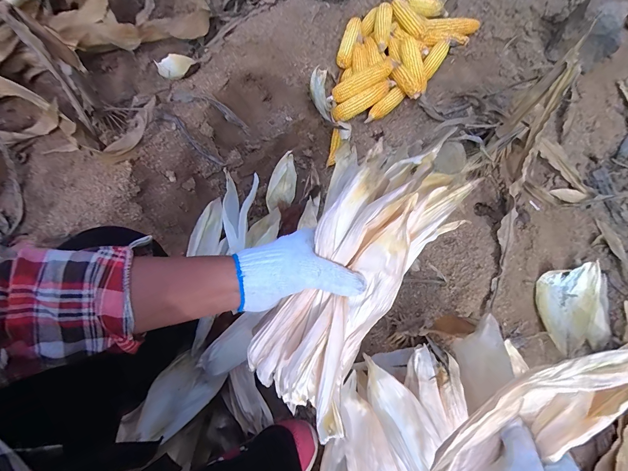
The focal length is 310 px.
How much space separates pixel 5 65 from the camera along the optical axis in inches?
31.66

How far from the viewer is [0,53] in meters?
0.784

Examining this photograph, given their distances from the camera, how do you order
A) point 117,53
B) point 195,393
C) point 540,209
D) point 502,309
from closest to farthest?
point 195,393 < point 502,309 < point 540,209 < point 117,53

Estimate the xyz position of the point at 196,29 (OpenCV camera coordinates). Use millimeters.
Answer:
(-343, -604, 896)

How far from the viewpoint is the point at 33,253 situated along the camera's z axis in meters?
0.263

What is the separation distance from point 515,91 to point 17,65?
1343 millimetres

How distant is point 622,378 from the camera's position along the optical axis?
10.00 inches

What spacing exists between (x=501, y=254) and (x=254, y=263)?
597 millimetres

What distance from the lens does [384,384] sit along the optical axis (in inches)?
22.48

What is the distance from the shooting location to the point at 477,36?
941mm

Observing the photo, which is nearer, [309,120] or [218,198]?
[218,198]

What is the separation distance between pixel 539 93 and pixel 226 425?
2.736 feet

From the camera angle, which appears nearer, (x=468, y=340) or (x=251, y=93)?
(x=468, y=340)

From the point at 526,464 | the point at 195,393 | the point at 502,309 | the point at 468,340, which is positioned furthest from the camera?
the point at 502,309

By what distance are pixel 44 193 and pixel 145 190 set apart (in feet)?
1.138

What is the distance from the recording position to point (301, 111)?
89.1 cm

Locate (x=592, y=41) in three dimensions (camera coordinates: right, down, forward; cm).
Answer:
(71.4, -49.8, 78.3)

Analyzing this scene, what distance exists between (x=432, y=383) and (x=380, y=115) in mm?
732

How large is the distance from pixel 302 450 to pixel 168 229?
52.3 cm

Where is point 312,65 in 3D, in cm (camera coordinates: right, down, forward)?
(-0.5, -50.2, 90.3)

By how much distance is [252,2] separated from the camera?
985 millimetres

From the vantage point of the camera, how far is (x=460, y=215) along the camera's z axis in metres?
0.696
